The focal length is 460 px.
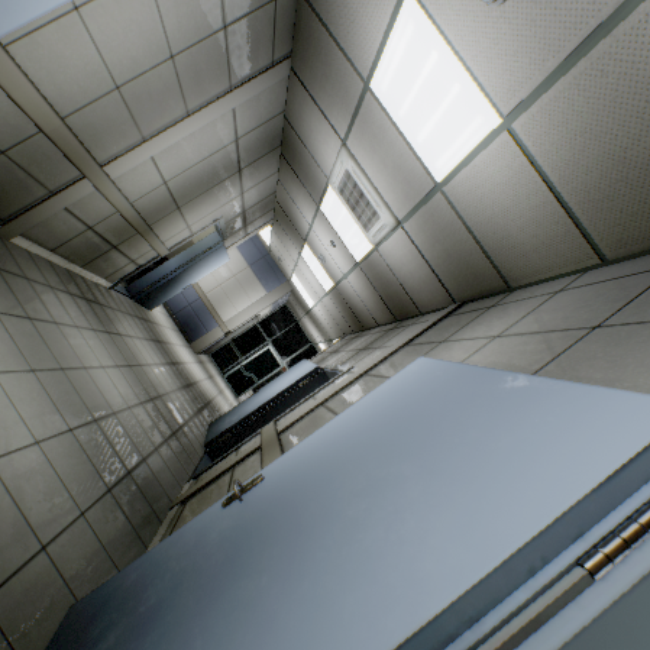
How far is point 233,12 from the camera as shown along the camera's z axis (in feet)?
11.3

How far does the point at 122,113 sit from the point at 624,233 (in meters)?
3.68

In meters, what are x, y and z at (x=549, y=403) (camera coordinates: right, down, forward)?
(0.61, 0.21, 1.33)

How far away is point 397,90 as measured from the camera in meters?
3.38

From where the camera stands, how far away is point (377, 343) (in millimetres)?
5912

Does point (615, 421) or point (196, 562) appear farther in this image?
point (196, 562)

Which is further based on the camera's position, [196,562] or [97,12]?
[97,12]

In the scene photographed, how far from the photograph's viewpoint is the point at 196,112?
4316mm

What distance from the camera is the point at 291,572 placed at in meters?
1.30

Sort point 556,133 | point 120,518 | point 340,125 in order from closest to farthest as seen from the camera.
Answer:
1. point 556,133
2. point 120,518
3. point 340,125

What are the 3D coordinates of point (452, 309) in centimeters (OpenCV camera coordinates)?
(121, -16, 455)

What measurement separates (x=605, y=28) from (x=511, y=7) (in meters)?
0.48

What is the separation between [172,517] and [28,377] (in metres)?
1.57

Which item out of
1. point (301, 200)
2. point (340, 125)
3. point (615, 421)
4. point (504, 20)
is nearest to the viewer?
point (615, 421)

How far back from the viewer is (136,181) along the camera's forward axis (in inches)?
190

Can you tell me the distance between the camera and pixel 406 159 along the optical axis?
152 inches

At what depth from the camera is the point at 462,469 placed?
1.28 metres

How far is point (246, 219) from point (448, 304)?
5027 mm

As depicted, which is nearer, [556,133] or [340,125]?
[556,133]

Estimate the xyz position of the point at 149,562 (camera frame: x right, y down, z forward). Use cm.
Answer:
(-77, 103, 200)

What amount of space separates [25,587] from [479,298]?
12.4 feet

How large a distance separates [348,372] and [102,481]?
9.01ft

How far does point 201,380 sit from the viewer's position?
1077 cm
